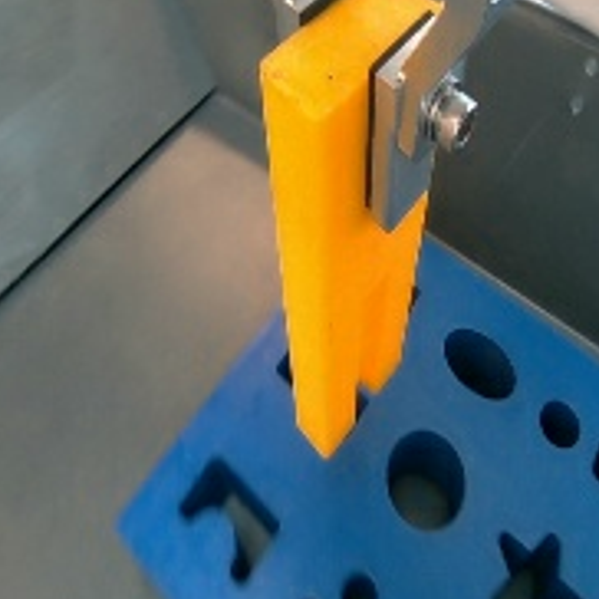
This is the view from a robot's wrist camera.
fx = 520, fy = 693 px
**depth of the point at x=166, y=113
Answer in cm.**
Approximately 48.7 cm.

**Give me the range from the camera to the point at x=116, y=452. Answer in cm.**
Approximately 35.3 cm.

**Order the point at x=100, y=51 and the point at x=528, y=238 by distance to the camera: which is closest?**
The point at x=528, y=238.

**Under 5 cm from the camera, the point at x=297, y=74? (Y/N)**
N.

